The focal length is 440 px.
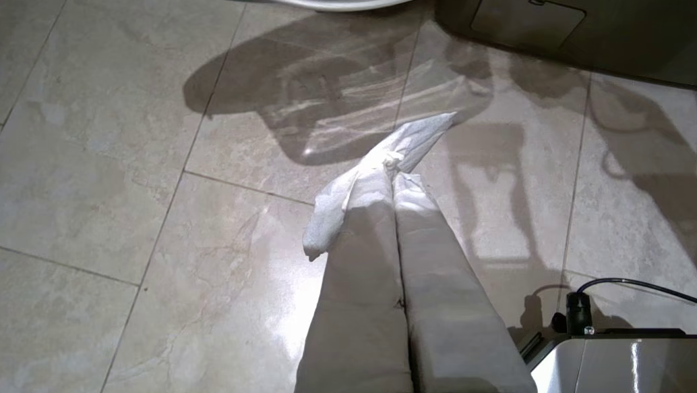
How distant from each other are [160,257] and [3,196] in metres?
0.300

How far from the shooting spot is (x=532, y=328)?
713 mm

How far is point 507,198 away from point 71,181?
30.25 inches

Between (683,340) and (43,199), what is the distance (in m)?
0.954

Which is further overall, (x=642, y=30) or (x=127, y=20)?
(x=127, y=20)

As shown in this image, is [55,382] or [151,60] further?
[151,60]

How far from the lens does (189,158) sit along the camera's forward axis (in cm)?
77.7

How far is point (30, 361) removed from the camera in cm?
68.6

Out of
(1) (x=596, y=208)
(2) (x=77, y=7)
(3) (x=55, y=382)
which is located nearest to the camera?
(3) (x=55, y=382)

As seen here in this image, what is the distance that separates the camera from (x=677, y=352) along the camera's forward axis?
1.537ft

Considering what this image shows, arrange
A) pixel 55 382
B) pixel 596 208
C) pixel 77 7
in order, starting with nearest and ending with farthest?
pixel 55 382 < pixel 596 208 < pixel 77 7

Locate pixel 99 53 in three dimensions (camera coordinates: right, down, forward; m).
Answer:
(-0.471, -0.269, 0.823)

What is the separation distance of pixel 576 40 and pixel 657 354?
53.6 centimetres

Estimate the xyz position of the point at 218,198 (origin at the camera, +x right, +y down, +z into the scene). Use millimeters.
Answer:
(-227, 3, 761)

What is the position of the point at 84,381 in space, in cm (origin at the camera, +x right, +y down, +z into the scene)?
(-41.9, 29.4, 68.0)

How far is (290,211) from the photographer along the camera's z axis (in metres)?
0.757

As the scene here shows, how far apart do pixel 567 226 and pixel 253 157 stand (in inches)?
22.31

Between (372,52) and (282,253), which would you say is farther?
(372,52)

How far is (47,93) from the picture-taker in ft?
2.628

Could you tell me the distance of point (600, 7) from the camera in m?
0.682

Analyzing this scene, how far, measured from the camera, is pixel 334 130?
0.797m

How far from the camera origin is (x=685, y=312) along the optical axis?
2.378 ft

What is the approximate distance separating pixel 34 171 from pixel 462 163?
2.485 feet
